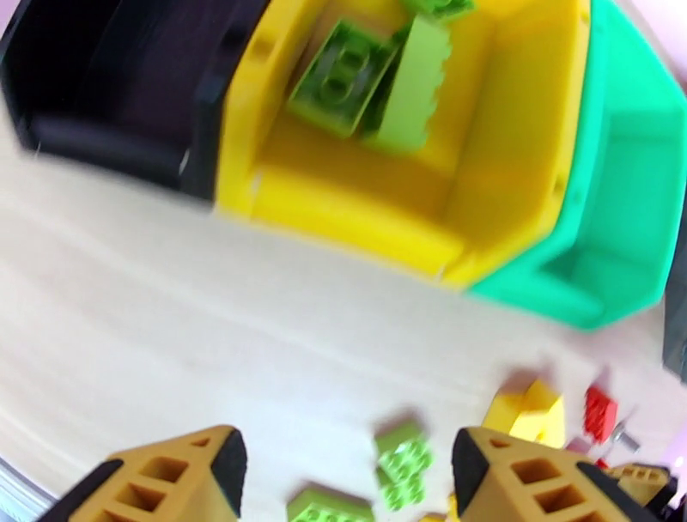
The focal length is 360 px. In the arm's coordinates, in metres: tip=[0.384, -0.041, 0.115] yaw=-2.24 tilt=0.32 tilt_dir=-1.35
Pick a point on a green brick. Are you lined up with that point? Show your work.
Green brick: at (313, 506)
Spot straight below the gripper: (307, 313)
Error right in the image ~ -0.004 m
Error up in the image ~ -0.141 m
Image right, in the arm's axes = (cos(yaw), sin(yaw)) = (cos(-2.24), sin(-2.24)) = (-0.620, -0.784)
Image up, in the arm's axes = (-sin(yaw), cos(yaw)) = (0.784, -0.620)
Move = error right * image right + error up * image up = -0.004 * (-0.620, -0.784) + (-0.141) * (0.784, -0.620) = (-0.108, 0.091) m
Goal = tip + move = (0.384, -0.041) + (-0.108, 0.091) = (0.276, 0.050) m
Length of the move = sqrt((-0.108)**2 + 0.091**2) = 0.141 m
Lined up (within 0.02 m)? 0.141 >= 0.02, so no
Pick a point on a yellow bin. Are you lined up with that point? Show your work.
Yellow bin: at (452, 209)
Spot straight below the gripper: (307, 313)
Error right in the image ~ 0.075 m
Error up in the image ~ 0.057 m
Image right, in the arm's axes = (cos(yaw), sin(yaw)) = (cos(-2.24), sin(-2.24)) = (-0.620, -0.784)
Image up, in the arm's axes = (-sin(yaw), cos(yaw)) = (0.784, -0.620)
Move = error right * image right + error up * image up = 0.075 * (-0.620, -0.784) + 0.057 * (0.784, -0.620) = (-0.002, -0.094) m
Goal = tip + move = (0.384, -0.041) + (-0.002, -0.094) = (0.382, -0.135) m
Length of the move = sqrt((-0.002)**2 + (-0.094)**2) = 0.094 m
Lined up (within 0.02 m)? 0.094 >= 0.02, so no
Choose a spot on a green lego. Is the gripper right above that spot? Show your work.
Green lego: at (332, 94)
Spot straight below the gripper: (307, 313)
Error right in the image ~ 0.009 m
Error up in the image ~ 0.108 m
Image right, in the arm's axes = (cos(yaw), sin(yaw)) = (cos(-2.24), sin(-2.24)) = (-0.620, -0.784)
Image up, in the arm's axes = (-sin(yaw), cos(yaw)) = (0.784, -0.620)
Move = error right * image right + error up * image up = 0.009 * (-0.620, -0.784) + 0.108 * (0.784, -0.620) = (0.079, -0.074) m
Goal = tip + move = (0.384, -0.041) + (0.079, -0.074) = (0.463, -0.115) m
Length of the move = sqrt(0.079**2 + (-0.074)**2) = 0.108 m
Lined up (within 0.02 m)? 0.108 >= 0.02, so no
